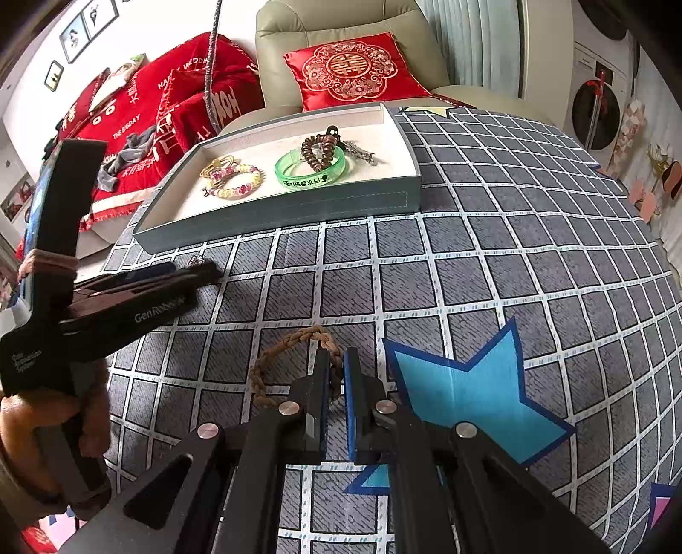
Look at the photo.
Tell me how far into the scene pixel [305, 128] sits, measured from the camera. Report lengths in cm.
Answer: 32.3 cm
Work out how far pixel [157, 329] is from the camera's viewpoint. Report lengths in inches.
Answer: 7.3 in
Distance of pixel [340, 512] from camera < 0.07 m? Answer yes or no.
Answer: no
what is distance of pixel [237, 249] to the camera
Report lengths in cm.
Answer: 21.6 cm
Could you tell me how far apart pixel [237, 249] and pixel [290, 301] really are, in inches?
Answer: 3.2 in
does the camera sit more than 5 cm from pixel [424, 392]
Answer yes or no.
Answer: yes
